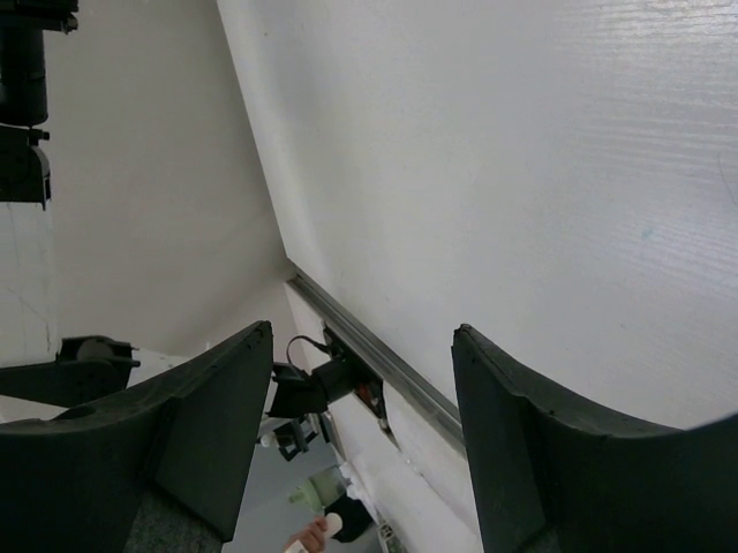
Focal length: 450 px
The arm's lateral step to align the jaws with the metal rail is 7 centimeters right.
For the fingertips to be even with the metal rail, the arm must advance 15 centimeters.
